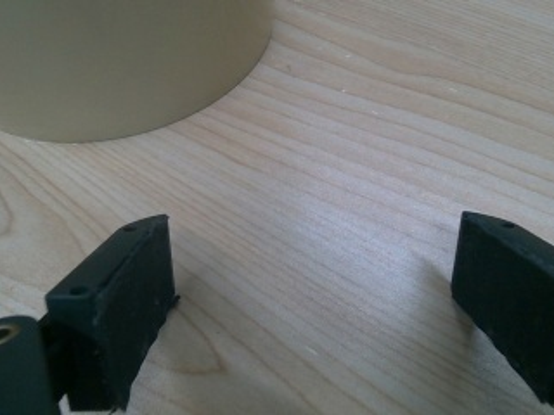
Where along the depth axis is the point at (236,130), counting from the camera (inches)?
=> The point at (236,130) sits about 5.2in away.
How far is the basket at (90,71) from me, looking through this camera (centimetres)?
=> 10.4cm.
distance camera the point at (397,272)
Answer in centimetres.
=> Close to 10.5cm.
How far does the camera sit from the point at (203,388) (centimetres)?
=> Roughly 9.1cm.
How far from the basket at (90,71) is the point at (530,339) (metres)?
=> About 0.120m.
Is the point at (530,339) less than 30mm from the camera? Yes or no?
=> No
